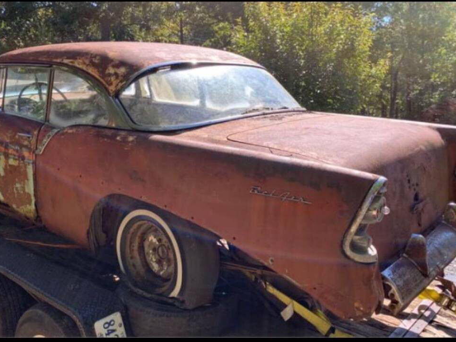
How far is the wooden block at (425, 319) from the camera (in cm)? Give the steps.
Edge pixels: (434, 302), (404, 337)
Real span ≈ 27.8 cm
Span in pixels = √((434 − 404)² + (337 − 302)²) = 46 px
Focal length ≈ 460 px
Depth = focal length × real span / span in pixels = 460 × 27.8 / 46 = 278.0 cm
